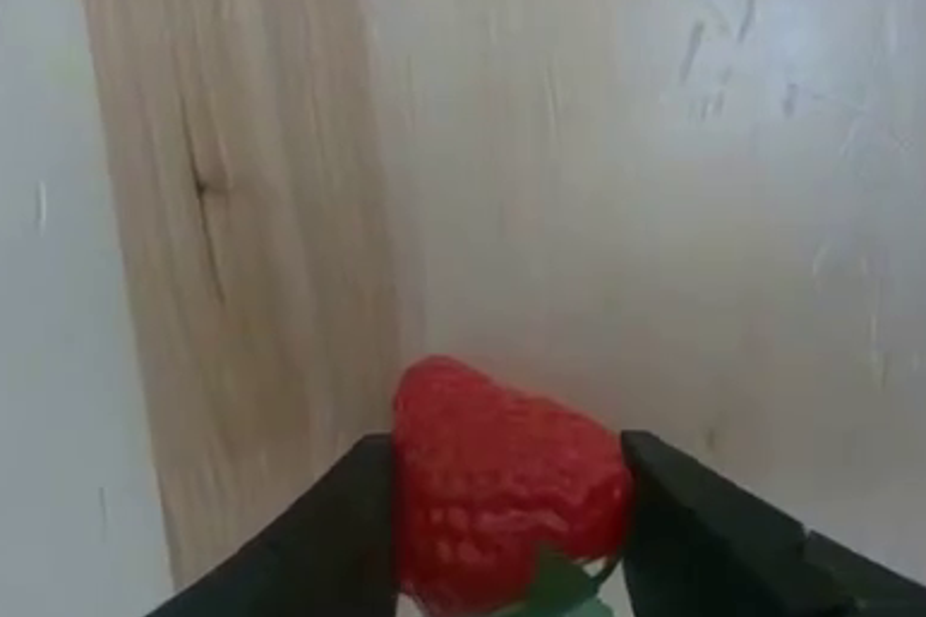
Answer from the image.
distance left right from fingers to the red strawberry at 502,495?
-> left by 0.003 metres
